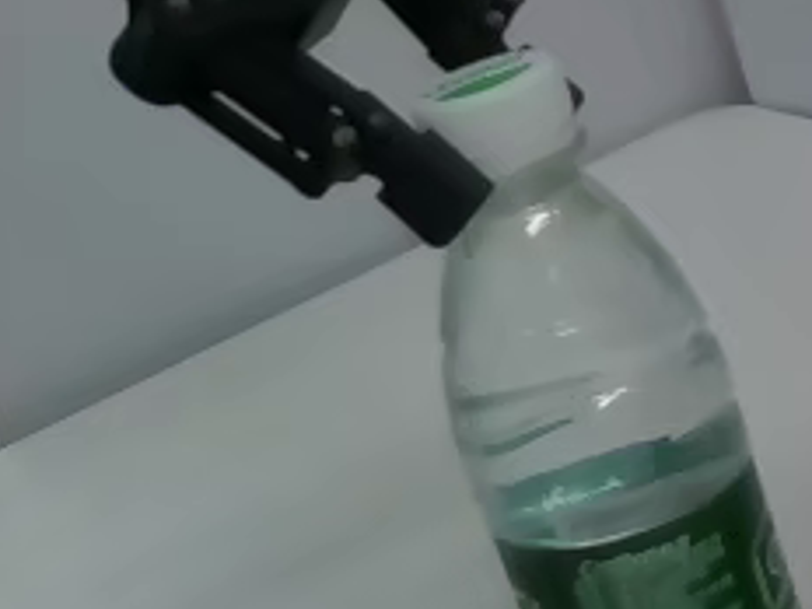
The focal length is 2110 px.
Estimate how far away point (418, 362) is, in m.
0.790
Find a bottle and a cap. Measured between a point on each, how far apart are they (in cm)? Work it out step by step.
Bottle: pixel (586, 376), depth ~ 42.7 cm
Cap: pixel (502, 110), depth ~ 41.7 cm
Difference in the image plane ~ 5.5 cm
Depth difference = 42.7 - 41.7 = 1.0 cm
Straight-line distance = sqrt(difference in the image plane**2 + depth difference**2) = sqrt(5.5**2 + 1.0**2) = 5.6 cm
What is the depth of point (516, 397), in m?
0.436
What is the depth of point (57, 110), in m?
0.843
